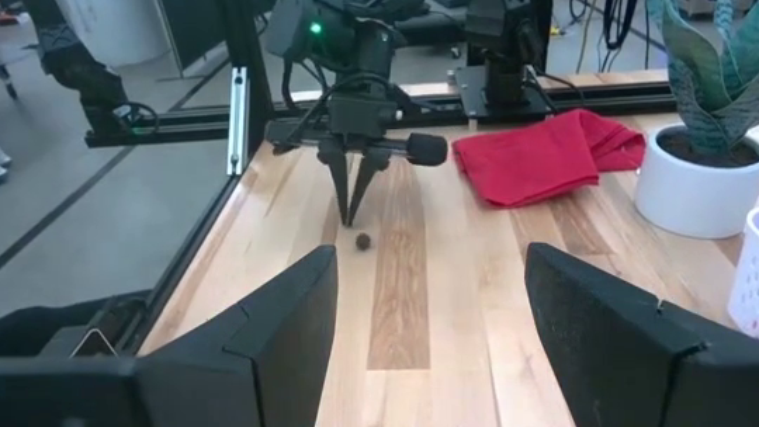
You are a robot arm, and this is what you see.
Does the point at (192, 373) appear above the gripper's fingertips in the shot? Nope.
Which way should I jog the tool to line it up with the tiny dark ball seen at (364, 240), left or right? Left.
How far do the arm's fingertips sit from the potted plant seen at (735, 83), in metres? 0.41 metres.
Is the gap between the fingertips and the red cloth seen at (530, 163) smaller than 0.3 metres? Nope.
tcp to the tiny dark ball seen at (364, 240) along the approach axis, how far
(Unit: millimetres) 309 millimetres.
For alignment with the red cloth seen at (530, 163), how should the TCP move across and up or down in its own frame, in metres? Right by 0.15 metres; down by 0.11 metres.
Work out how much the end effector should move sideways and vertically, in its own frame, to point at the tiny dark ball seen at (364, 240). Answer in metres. Left by 0.04 metres; down by 0.16 metres.
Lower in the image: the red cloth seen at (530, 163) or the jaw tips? The jaw tips.
